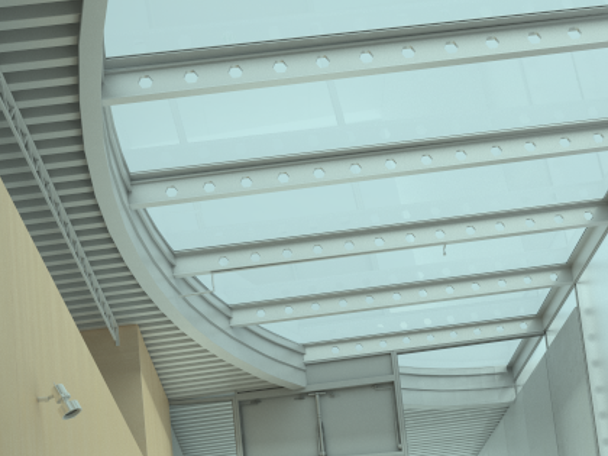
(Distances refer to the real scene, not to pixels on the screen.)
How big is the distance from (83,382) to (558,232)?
6376 millimetres

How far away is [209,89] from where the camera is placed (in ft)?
29.5

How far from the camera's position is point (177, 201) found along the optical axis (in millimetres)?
10559

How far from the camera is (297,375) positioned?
1509 cm

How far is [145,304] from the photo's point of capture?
1191cm

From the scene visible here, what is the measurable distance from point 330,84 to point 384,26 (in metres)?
0.79

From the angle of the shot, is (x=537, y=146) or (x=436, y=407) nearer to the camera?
(x=537, y=146)

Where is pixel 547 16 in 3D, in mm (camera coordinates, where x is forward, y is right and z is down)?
(9190, 1729, -1440)

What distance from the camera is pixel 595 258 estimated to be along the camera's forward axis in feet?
42.8

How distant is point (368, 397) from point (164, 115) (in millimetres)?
6411

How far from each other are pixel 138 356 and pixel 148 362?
82cm

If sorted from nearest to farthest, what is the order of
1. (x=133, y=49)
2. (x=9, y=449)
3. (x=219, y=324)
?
1. (x=9, y=449)
2. (x=133, y=49)
3. (x=219, y=324)

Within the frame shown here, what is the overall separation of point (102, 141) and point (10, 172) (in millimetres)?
783

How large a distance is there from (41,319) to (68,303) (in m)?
4.69

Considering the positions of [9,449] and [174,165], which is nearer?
[9,449]

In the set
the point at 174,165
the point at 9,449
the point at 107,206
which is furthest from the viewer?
the point at 174,165

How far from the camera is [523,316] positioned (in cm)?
1555

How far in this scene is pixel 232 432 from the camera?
49.1ft

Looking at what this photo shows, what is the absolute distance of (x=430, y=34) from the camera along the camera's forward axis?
9162 mm

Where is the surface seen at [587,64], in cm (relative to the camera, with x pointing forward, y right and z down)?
(992, 218, -122)

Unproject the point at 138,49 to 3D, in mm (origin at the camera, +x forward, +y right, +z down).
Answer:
(8884, -1068, -1105)

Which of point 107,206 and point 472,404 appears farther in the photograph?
point 472,404

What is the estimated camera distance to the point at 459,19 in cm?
908
